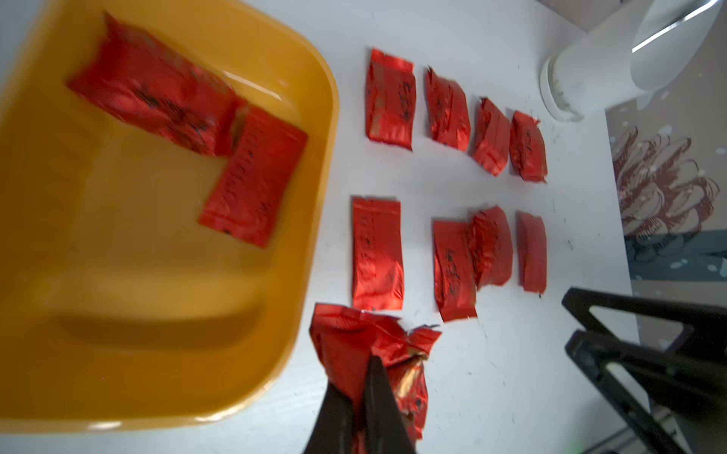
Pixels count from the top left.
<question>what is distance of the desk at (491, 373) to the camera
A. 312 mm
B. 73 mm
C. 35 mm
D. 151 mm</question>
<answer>A.</answer>
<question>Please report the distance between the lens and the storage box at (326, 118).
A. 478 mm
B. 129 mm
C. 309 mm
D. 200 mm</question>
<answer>D.</answer>
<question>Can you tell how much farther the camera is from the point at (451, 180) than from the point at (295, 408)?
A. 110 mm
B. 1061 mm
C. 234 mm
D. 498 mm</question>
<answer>A.</answer>
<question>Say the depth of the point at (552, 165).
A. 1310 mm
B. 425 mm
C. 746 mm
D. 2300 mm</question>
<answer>B.</answer>
